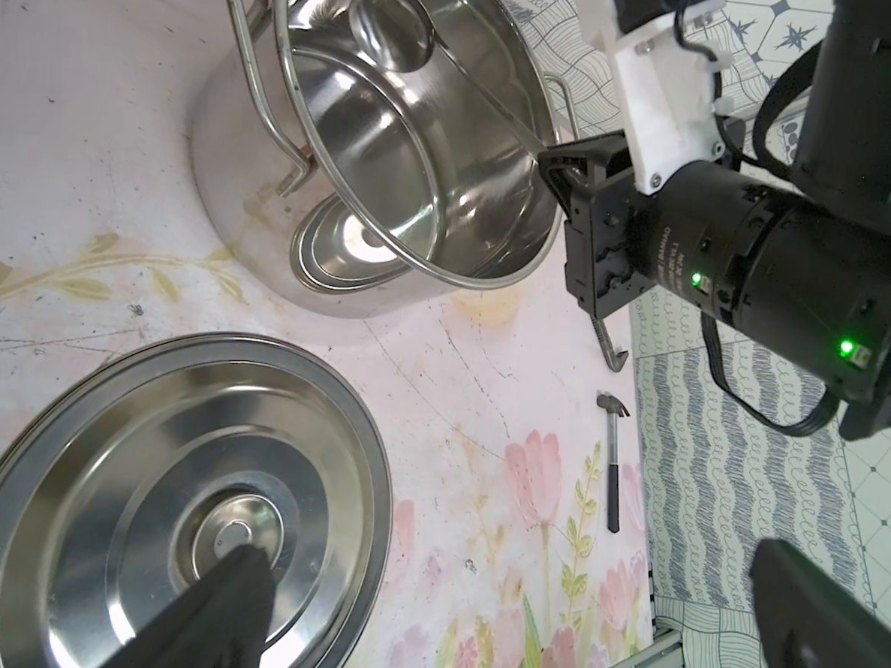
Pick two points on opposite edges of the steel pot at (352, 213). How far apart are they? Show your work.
Real size: about 28.8 cm
Edge pixels: (192, 145), (537, 70)
Size in the image = sqrt((537 - 192)^2 + (145 - 70)^2) = 353 px
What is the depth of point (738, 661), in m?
0.70
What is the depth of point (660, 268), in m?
0.22
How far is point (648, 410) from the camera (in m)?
0.88
